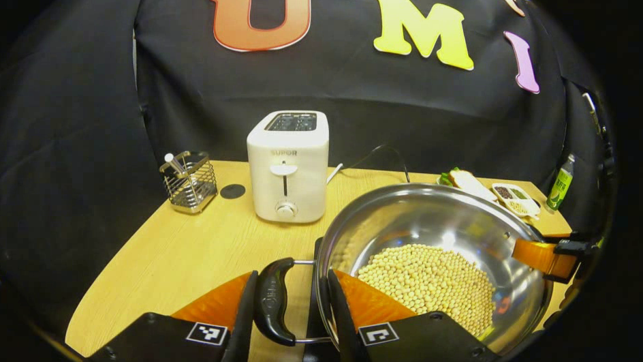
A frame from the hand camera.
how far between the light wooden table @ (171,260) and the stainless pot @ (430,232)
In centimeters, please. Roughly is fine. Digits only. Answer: 35
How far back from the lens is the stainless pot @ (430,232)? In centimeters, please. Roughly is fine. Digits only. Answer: 25
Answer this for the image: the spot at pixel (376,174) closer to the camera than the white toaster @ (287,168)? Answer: No
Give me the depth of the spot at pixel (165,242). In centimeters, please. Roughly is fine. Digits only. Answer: 24
